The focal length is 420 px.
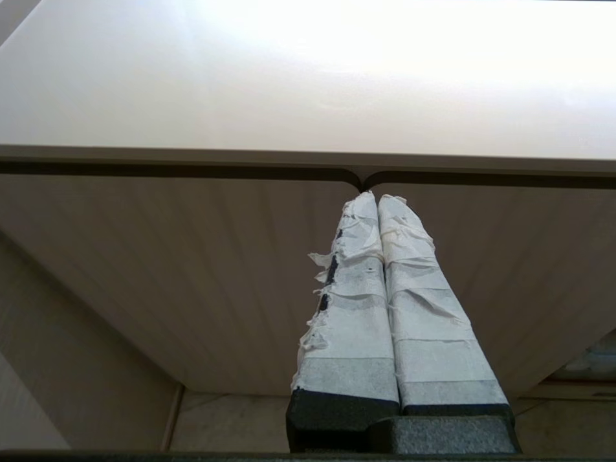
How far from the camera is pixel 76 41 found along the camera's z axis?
0.480 m

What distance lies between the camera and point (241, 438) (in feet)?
3.560

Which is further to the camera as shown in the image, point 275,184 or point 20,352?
point 20,352

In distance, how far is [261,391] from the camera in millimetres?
1072

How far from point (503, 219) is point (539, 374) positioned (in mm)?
575

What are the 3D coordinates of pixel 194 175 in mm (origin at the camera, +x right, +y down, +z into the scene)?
(-106, -53, 410)

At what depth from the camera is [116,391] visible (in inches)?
33.85

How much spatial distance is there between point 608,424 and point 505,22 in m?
1.069

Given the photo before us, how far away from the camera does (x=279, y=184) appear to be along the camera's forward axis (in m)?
0.406

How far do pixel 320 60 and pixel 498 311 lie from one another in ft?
1.412

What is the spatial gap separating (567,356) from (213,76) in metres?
0.748

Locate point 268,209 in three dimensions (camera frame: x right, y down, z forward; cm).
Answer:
(-3.9, -2.2, 44.1)

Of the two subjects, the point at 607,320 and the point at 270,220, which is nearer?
the point at 270,220

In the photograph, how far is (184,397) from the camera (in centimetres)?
115.1

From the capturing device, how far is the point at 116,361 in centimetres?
85.5

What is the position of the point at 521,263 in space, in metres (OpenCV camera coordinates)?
(0.257, 0.038, 0.487)

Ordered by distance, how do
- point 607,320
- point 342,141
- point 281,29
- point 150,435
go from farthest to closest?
point 150,435
point 607,320
point 281,29
point 342,141

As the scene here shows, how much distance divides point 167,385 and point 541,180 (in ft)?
3.292

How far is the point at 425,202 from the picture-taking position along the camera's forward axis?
1.350 ft

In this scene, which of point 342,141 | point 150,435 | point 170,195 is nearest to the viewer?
point 342,141

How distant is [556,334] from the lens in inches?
25.65

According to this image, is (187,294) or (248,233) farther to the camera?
(187,294)

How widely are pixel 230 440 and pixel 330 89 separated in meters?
0.972
